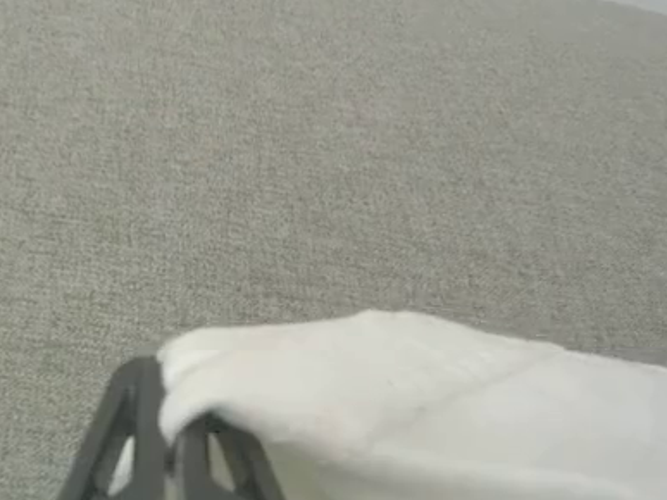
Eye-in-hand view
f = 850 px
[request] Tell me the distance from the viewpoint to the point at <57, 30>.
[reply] Approximately 10.3 in.
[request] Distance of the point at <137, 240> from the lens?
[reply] Approximately 7.9 in.
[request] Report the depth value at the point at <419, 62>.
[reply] Approximately 11.7 in.
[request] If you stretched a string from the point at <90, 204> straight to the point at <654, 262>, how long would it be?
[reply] Approximately 5.9 in.
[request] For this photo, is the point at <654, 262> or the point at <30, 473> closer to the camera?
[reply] The point at <30, 473>.
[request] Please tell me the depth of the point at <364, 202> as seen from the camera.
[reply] Approximately 9.2 in.
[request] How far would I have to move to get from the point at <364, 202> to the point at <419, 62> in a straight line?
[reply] Approximately 3.3 in.
